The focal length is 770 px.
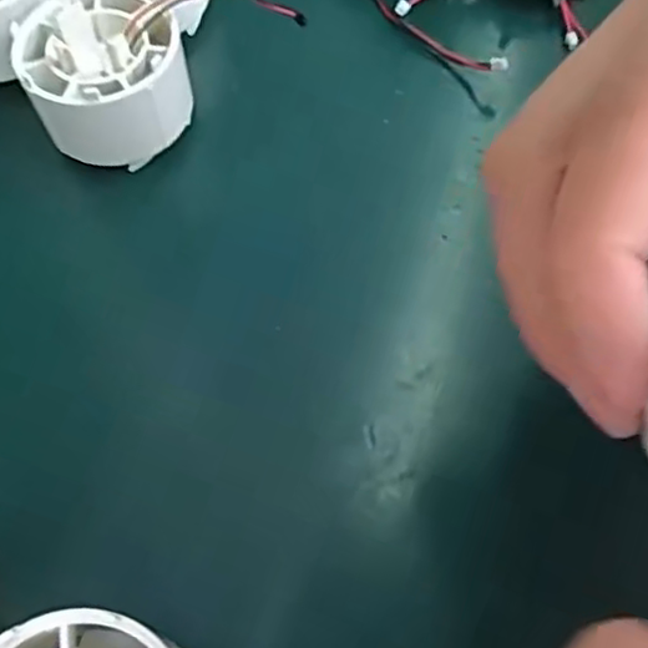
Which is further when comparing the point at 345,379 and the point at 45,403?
the point at 345,379

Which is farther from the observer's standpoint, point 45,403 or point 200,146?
point 200,146

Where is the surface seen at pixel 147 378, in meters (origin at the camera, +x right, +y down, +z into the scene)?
(-0.068, 0.021, 0.292)

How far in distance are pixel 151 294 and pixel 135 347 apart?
0.02 metres

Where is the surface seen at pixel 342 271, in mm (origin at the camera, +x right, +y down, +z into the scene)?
(7, -22, 317)

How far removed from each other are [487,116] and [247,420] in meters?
0.15

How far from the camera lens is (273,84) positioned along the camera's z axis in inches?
11.86

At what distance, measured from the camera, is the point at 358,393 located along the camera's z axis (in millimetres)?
311

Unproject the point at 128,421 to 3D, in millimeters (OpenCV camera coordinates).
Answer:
(-73, 36, 283)

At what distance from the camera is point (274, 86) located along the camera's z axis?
301 mm

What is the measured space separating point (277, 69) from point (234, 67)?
16 mm

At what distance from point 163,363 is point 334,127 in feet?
0.38

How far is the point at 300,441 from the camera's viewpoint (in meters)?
0.30

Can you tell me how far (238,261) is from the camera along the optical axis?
1.025 ft

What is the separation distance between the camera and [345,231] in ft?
1.03

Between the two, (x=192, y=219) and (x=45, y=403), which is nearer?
(x=45, y=403)

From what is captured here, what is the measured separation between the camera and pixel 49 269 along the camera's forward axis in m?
0.28

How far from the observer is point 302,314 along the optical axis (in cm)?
31.5

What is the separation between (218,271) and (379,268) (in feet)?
0.22

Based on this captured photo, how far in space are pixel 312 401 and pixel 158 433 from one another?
62mm

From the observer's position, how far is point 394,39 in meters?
0.29
